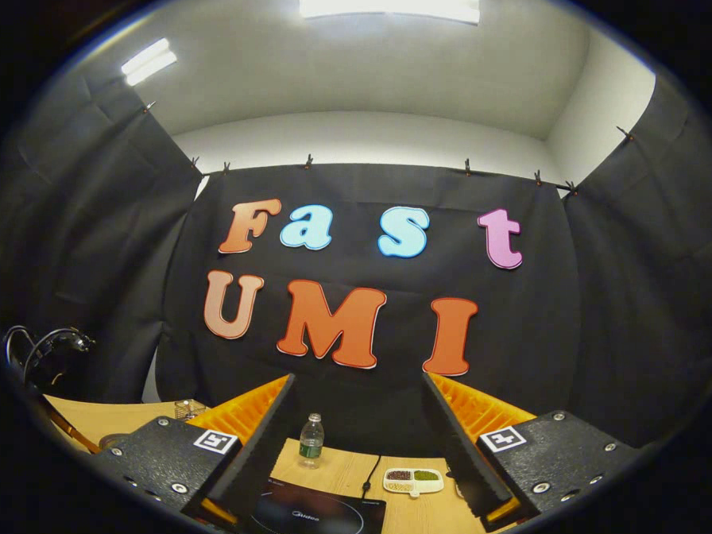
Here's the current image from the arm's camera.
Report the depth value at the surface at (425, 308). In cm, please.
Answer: 78.5
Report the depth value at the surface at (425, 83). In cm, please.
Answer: 160.4
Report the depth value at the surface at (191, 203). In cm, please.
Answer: 105.3
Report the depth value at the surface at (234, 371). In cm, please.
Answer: 80.1
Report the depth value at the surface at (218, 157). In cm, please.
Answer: 204.0
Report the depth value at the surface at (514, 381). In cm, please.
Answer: 64.2
